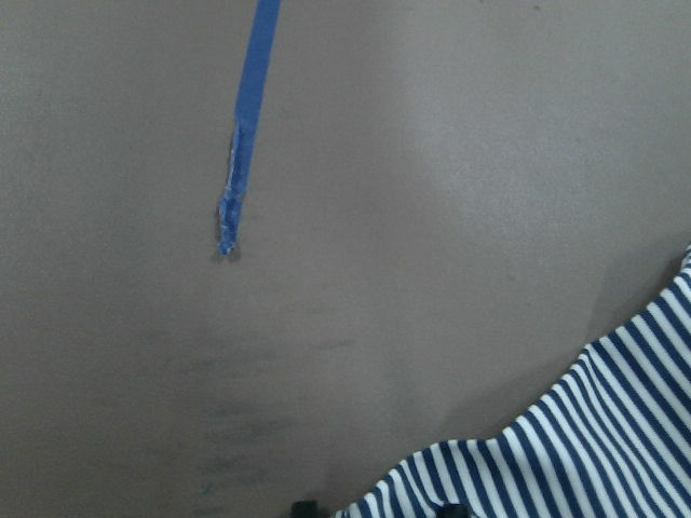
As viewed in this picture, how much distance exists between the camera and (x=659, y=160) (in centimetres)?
20.9

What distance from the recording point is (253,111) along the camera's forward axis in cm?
20.1

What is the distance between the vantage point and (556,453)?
0.515 ft

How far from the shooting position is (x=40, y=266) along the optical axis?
6.83 inches

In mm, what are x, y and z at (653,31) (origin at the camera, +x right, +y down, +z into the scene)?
(144, -108, 233)

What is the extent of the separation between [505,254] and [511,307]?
2.1cm

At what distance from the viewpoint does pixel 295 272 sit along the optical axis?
180 mm

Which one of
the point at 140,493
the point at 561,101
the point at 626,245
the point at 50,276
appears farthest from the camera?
the point at 561,101

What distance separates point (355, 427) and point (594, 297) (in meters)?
0.100

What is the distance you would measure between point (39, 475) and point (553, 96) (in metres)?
0.237

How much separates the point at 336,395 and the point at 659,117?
7.20 inches

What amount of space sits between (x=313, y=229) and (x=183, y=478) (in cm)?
9.3

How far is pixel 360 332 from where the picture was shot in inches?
6.86

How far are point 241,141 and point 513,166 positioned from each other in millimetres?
109

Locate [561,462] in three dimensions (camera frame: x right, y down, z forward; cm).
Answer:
(6.7, 6.3, 15.6)

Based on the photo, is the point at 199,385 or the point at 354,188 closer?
the point at 199,385

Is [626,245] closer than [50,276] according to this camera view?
No

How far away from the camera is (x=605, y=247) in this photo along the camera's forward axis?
19.3cm

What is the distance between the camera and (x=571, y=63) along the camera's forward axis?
0.223 m

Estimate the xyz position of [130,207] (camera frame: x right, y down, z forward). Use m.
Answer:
(-0.079, -0.020, 0.183)

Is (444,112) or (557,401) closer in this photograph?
(557,401)

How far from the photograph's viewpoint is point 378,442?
16.2 cm

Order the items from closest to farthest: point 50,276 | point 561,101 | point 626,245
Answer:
point 50,276 < point 626,245 < point 561,101
